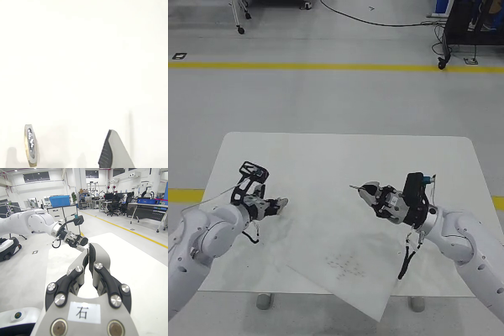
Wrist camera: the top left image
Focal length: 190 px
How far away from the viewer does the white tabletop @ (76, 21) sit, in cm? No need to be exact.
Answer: Maybe 29 cm.
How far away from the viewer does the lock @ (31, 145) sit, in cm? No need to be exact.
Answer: Maybe 16 cm.
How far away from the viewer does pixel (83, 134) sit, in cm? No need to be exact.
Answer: Maybe 23 cm.
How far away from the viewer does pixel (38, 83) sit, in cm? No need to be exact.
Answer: Maybe 24 cm.
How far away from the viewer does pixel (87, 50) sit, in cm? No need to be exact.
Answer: Maybe 28 cm.
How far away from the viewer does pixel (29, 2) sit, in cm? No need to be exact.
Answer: Maybe 29 cm.
